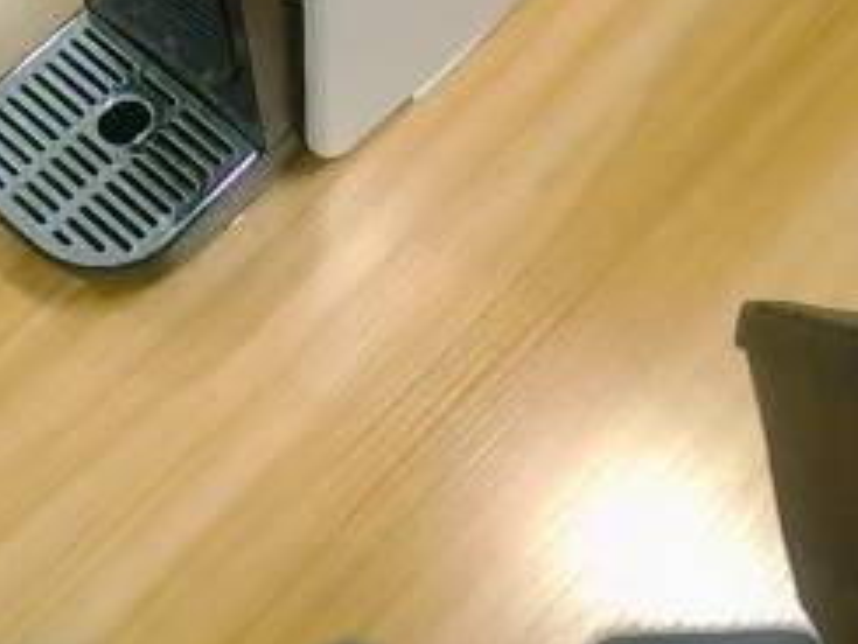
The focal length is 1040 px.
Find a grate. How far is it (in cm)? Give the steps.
Pixel: (85, 148)
Edges: (8, 77), (190, 230)
Size in pixels = √((190 - 8)² + (230 - 77)²) = 238 px
True size ≈ 8.2 cm
Distance = focal length × true size / size in pixels = 1040 × 8.2 / 238 = 35.8 cm
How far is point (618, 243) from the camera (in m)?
0.36
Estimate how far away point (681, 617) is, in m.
0.33
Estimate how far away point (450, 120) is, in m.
0.38
